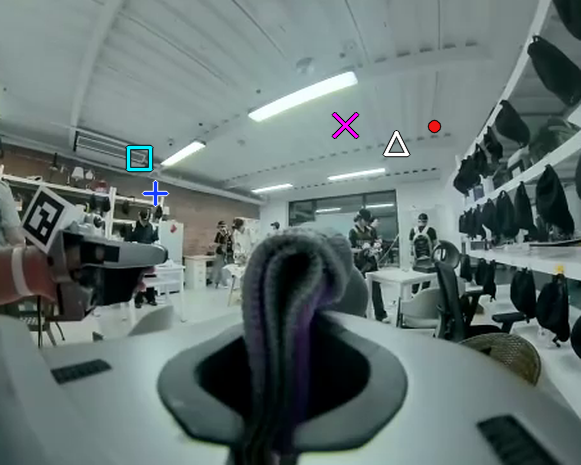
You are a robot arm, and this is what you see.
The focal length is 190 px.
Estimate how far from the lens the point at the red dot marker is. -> 7.8 feet
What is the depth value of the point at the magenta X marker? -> 8.6 feet
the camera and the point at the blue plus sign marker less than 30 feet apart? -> yes
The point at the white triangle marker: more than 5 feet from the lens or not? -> yes
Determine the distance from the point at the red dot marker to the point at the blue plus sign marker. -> 18.5 feet
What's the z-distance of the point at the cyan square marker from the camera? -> 9.6 feet
